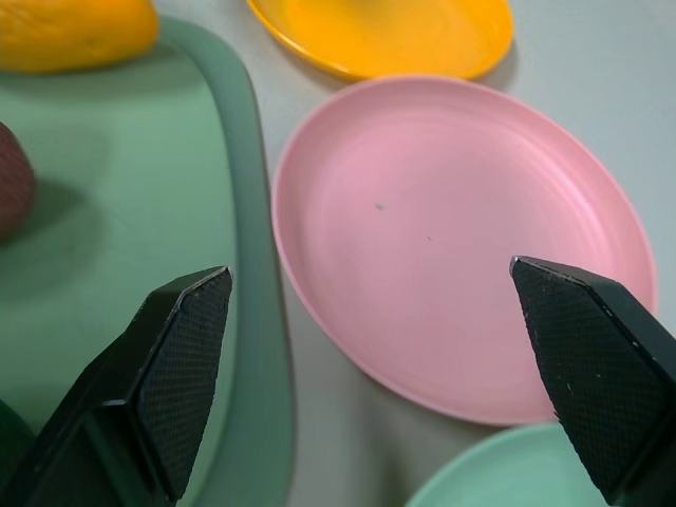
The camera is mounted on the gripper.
### What distance separates point [415, 125] from the camera?
~24.7 centimetres

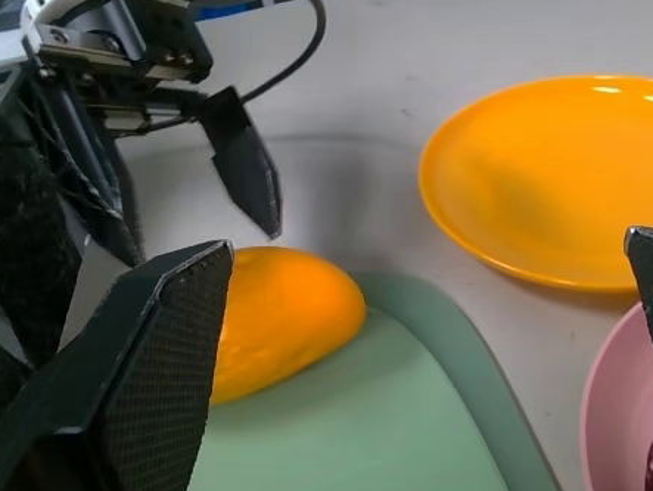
### What distance separates point [52, 218] from the camera?
~92.3 centimetres

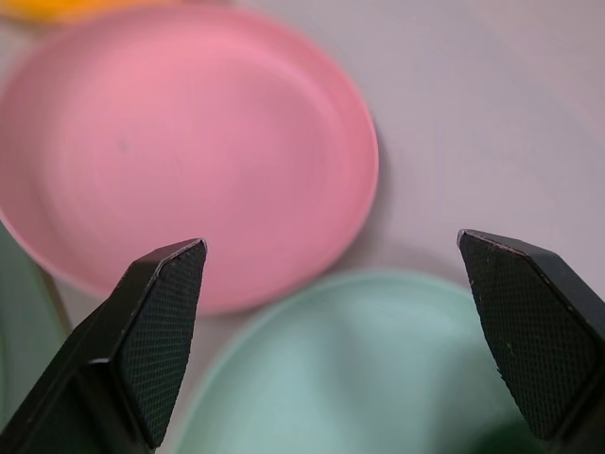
### What distance separates point [483, 284] from the camera?
~9.0 centimetres

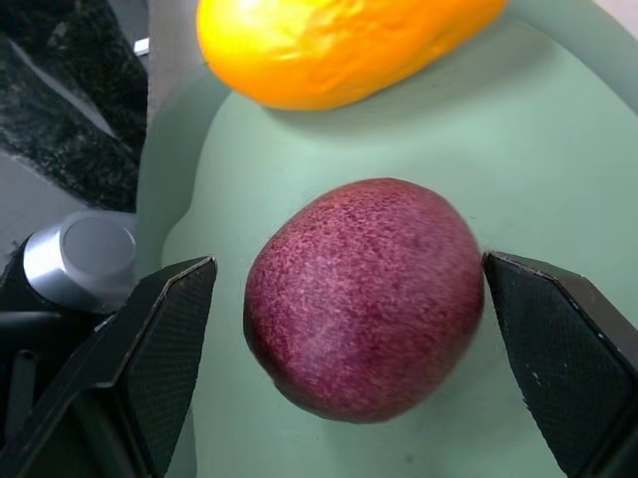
### What distance separates point [66, 286] from the camera?
~28.7 centimetres

